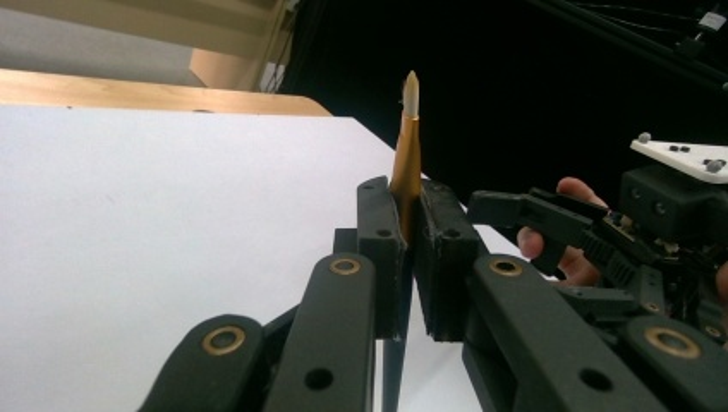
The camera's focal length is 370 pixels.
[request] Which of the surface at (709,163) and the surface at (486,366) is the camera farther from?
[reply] The surface at (709,163).
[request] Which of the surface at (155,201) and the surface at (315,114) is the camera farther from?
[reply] The surface at (315,114).
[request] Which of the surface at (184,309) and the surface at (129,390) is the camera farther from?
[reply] The surface at (184,309).
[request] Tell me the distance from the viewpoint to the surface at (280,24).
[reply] About 1.731 m.
